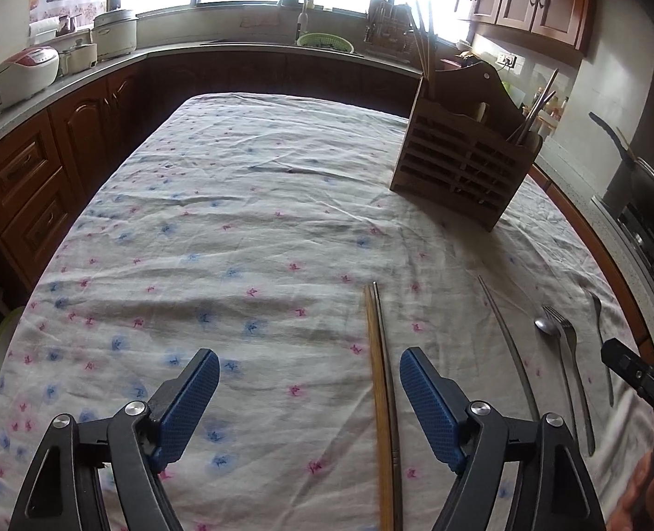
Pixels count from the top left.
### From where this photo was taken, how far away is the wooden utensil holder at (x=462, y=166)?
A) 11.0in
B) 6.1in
A

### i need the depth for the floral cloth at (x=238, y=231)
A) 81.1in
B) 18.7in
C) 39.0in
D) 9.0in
D

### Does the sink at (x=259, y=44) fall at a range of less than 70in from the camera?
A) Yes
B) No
A

